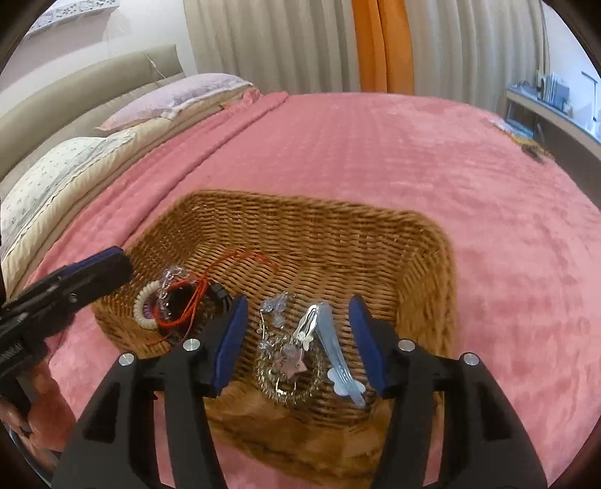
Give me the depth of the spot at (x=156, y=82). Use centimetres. around 96.0 centimetres
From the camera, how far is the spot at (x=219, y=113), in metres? around 0.806 metres
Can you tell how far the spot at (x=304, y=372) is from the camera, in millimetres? around 138 millimetres
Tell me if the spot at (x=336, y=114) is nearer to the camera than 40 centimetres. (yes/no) no
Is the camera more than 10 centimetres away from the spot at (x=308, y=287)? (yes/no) yes
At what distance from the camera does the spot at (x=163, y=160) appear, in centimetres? around 52.4 centimetres
